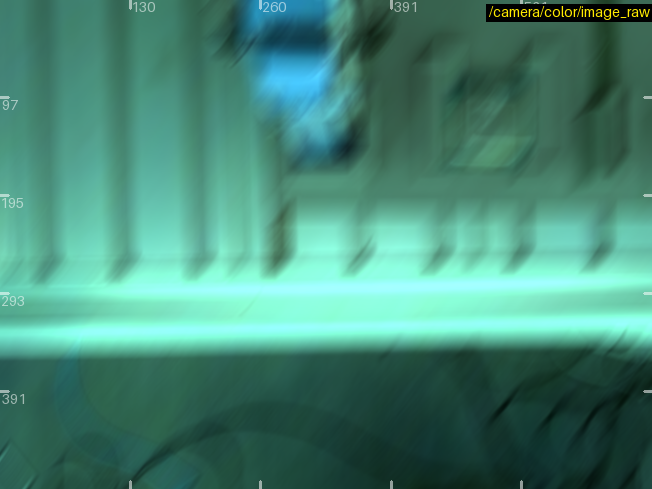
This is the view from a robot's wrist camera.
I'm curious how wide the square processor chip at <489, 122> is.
about 36 mm
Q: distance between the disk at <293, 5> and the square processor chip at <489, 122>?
about 160 mm
